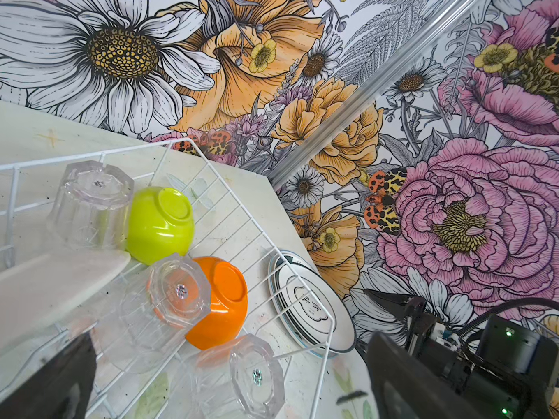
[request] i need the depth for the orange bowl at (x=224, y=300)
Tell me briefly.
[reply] 33 centimeters.
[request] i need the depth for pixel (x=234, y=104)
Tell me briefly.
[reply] 58 centimeters.
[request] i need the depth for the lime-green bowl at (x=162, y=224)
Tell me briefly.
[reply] 32 centimeters.
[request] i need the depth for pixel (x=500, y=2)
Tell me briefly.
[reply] 65 centimeters.
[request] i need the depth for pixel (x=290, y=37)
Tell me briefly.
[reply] 52 centimeters.
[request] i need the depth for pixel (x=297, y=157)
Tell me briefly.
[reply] 86 centimeters.
